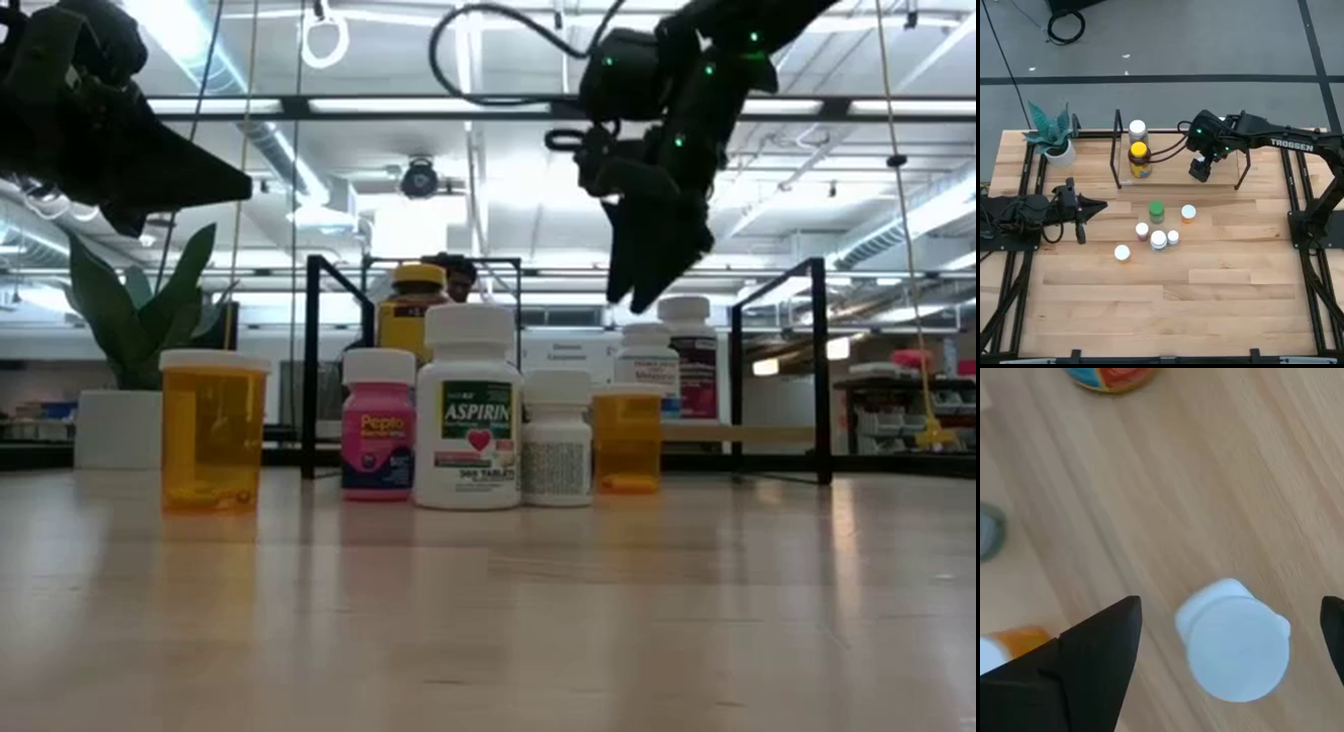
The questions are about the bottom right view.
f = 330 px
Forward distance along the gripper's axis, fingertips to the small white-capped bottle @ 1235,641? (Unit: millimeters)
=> 6
